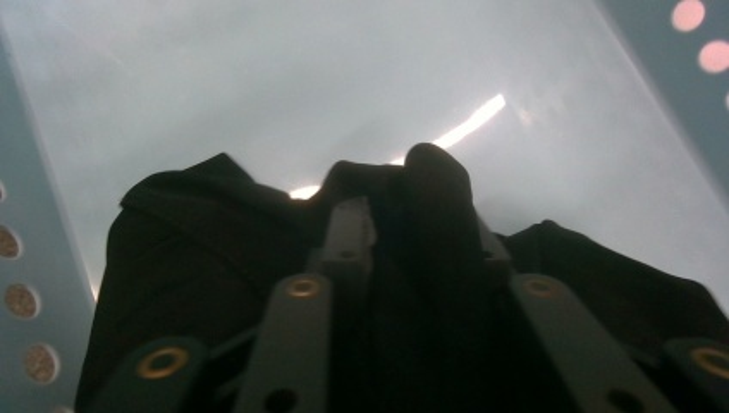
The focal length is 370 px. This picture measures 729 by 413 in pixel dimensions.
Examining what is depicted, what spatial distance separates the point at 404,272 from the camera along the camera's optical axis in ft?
0.247

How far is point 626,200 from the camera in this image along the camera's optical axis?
11.9cm

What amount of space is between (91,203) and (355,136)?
0.266 ft

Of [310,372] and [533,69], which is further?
[533,69]

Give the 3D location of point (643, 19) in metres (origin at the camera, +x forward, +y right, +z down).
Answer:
(0.121, 0.092, -0.061)

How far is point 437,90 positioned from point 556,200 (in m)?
0.052

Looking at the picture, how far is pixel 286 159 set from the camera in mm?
116

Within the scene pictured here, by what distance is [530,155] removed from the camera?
12.0 centimetres

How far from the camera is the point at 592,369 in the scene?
0.049 meters

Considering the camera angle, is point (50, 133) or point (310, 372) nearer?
point (310, 372)

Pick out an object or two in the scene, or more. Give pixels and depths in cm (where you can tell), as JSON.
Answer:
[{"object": "black cloth", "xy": [189, 250]}, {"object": "pale basket floor", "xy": [344, 78], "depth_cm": 12.1}]

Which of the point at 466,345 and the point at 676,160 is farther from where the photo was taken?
the point at 676,160

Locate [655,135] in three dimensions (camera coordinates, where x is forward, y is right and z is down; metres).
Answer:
(0.123, 0.098, -0.024)

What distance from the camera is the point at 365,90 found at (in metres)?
0.121

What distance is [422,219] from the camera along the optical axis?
7.9 cm

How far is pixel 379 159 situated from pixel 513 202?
44 mm

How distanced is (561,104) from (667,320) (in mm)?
79

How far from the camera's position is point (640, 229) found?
0.387 ft
